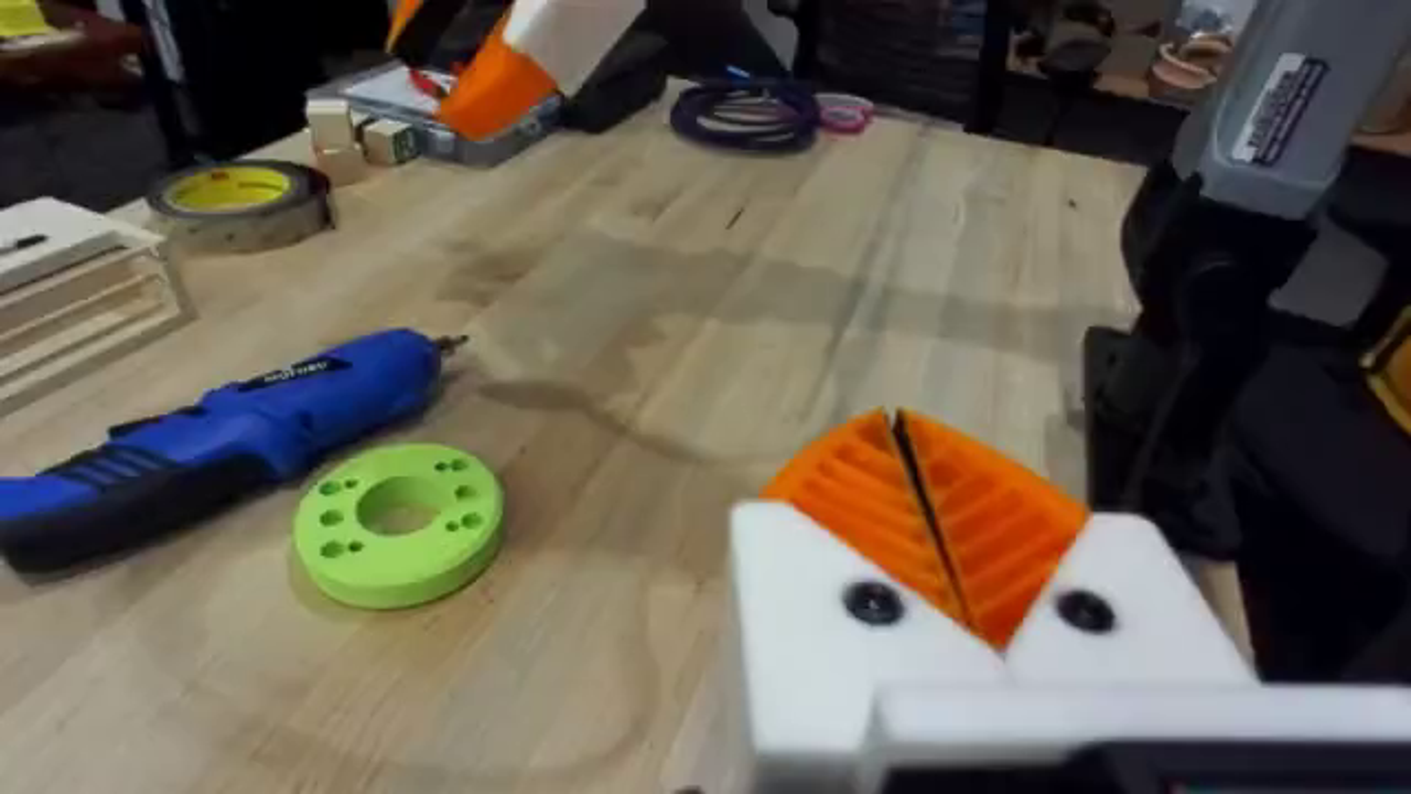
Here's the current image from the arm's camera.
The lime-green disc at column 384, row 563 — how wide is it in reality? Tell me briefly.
Edge to edge, the lime-green disc at column 384, row 563 spans 8.6 cm.
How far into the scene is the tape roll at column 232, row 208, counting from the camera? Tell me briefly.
Looking through the camera, the tape roll at column 232, row 208 is about 55.1 cm away.
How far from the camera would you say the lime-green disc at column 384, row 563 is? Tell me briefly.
The distance from the camera to the lime-green disc at column 384, row 563 is 33.3 cm.
